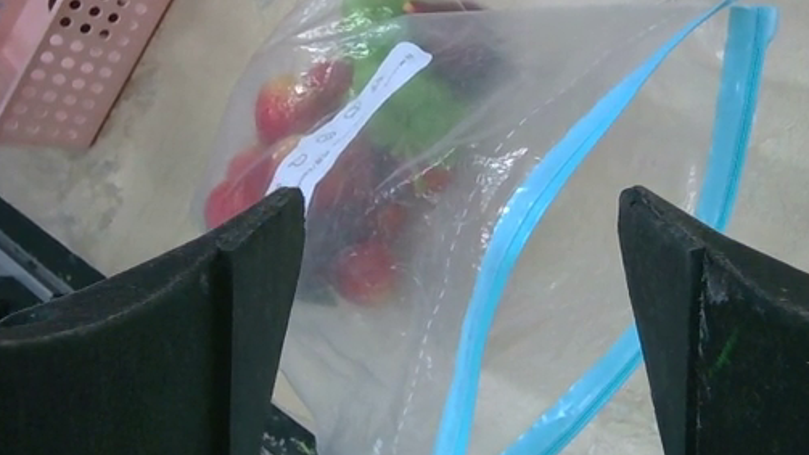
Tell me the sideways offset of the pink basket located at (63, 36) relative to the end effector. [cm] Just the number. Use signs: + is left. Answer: 29.5
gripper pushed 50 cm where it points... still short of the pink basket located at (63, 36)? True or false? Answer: false
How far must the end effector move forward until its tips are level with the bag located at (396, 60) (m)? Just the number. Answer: 0.119
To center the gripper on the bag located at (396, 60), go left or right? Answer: left
